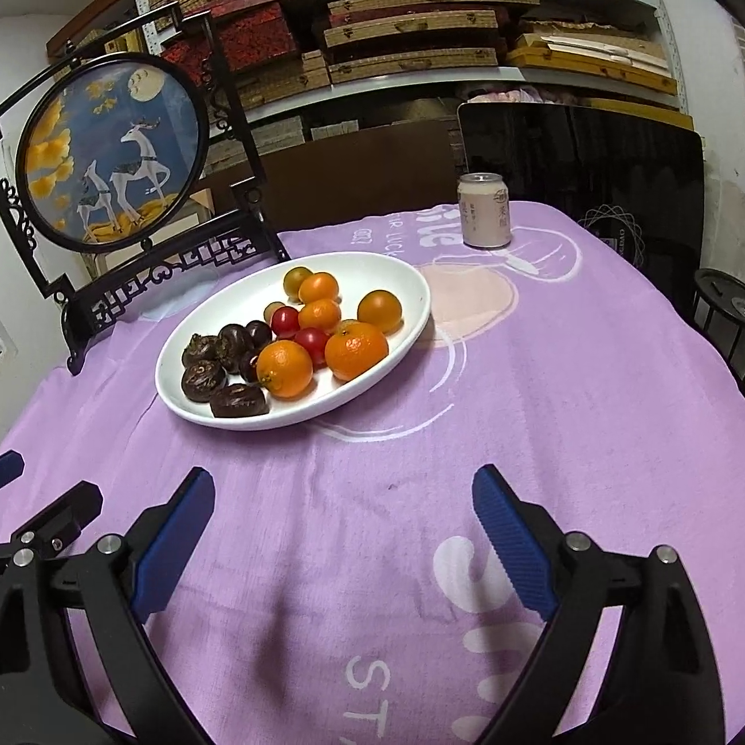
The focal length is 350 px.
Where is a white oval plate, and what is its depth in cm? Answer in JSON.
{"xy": [358, 273], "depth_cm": 36.9}
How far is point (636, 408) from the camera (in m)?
0.17
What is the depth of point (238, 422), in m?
0.21
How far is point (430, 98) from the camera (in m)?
0.86
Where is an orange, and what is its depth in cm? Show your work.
Position in the image: (361, 345)
Edge pixels: (328, 367), (381, 332)
Span in pixels = √((381 − 328)² + (367 − 332)²) = 64 px
True span ≈ 4.3 cm
Depth = focal length × true span ÷ span in pixels = 350 × 4.3 ÷ 64 = 23.5 cm
